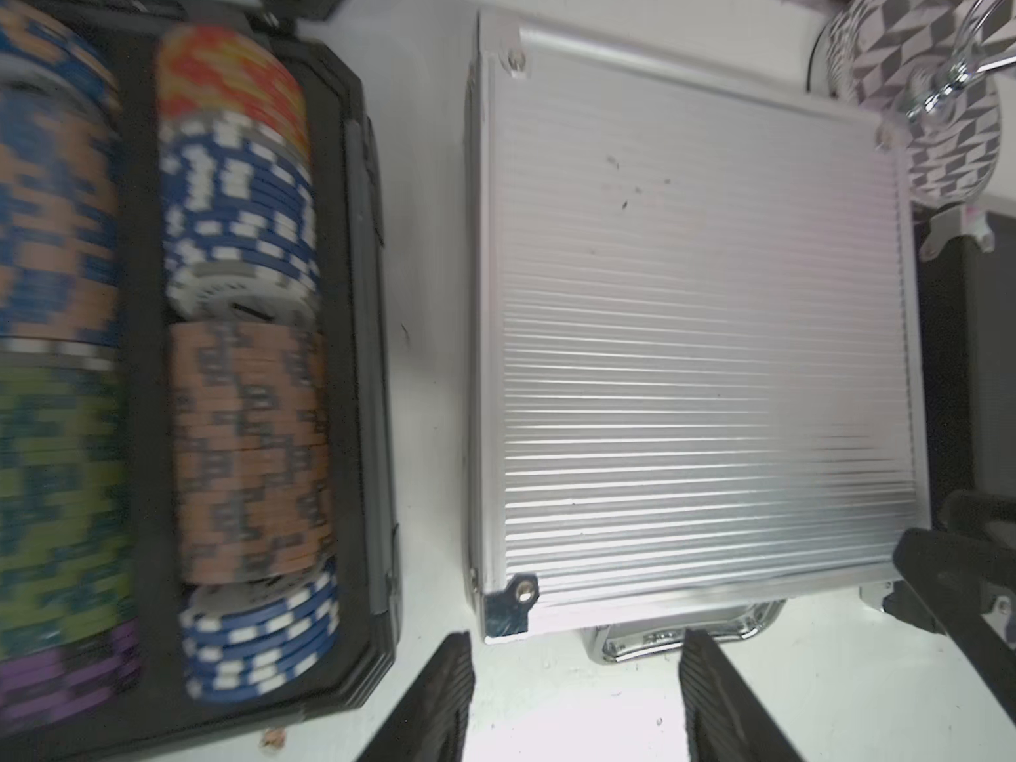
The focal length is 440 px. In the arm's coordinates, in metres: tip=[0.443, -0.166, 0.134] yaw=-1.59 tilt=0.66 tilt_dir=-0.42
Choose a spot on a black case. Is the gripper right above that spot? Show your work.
Black case: pixel (151, 719)
Where the gripper would land: (486, 561)
Offset right in the image ≈ -0.093 m
Offset up in the image ≈ -0.036 m
Image right, in the arm's axes = (cos(yaw), sin(yaw)) = (cos(-1.59), sin(-1.59)) = (-0.019, -1.000)
Image up, in the arm's axes = (-sin(yaw), cos(yaw)) = (1.000, -0.019)
Move = offset right × image right + offset up × image up = -0.093 × (-0.019, -1.000) + (-0.036) × (1.000, -0.019) = (-0.034, 0.094) m
Target = tip + move = (0.443, -0.166) + (-0.034, 0.094) = (0.409, -0.072) m
Length of the move = √((-0.034)² + 0.094²) = 0.100 m
Lined up (within 0.02 m)? 0.100 ≥ 0.02, so no
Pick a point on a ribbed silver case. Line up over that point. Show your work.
Ribbed silver case: pixel (702, 462)
Where the gripper would land: (486, 561)
Offset right in the image ≈ 0.081 m
Offset up in the image ≈ 0.029 m
Image right, in the arm's axes = (cos(yaw), sin(yaw)) = (cos(-1.59), sin(-1.59)) = (-0.019, -1.000)
Image up, in the arm's axes = (-sin(yaw), cos(yaw)) = (1.000, -0.019)
Move = offset right × image right + offset up × image up = 0.081 × (-0.019, -1.000) + 0.029 × (1.000, -0.019) = (0.027, -0.082) m
Target = tip + move = (0.443, -0.166) + (0.027, -0.082) = (0.470, -0.248) m
Length of the move = √(0.027² + (-0.082)²) = 0.086 m
Already lined up (within 0.02 m)? 0.086 ≥ 0.02, so no
